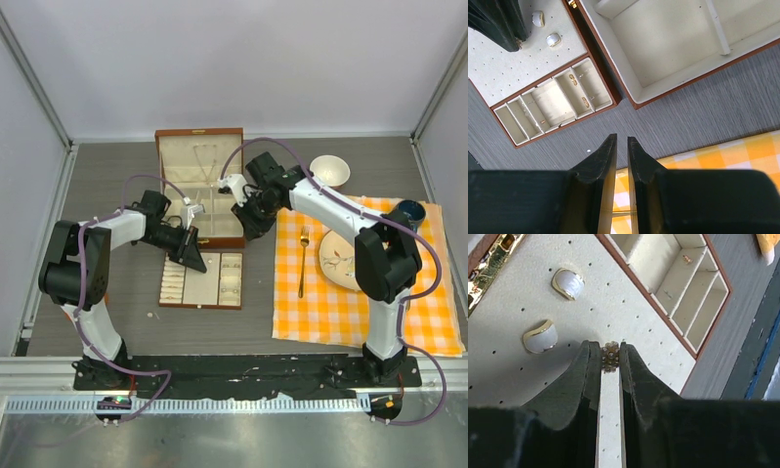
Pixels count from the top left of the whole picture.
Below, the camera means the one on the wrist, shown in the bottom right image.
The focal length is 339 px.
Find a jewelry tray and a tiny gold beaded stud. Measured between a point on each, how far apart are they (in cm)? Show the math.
Jewelry tray: pixel (624, 306), depth ≈ 16.7 cm
Tiny gold beaded stud: pixel (611, 355), depth ≈ 14.9 cm
Gap in the image plane ≈ 2.3 cm
Depth gap = 16.7 − 14.9 = 1.8 cm
Straight-line distance = √(gap in the image plane² + depth gap²) = √(2.3² + 1.8²) = 2.9 cm
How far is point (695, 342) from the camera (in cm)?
23.1
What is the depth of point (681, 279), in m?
0.210
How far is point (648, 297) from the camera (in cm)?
18.1
